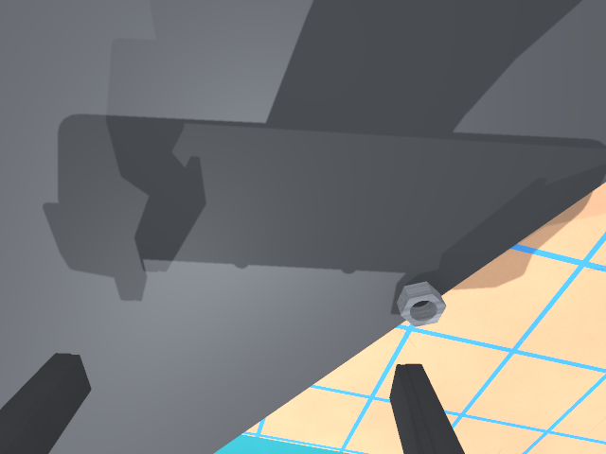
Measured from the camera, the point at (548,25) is seventy-six millimetres away.
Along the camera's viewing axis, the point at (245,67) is eighty-two millimetres out.
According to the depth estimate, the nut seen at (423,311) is one hundred fourteen millimetres from the camera.
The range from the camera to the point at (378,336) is one hundred twenty-four millimetres.
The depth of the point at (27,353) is one hundred thirty-five millimetres.
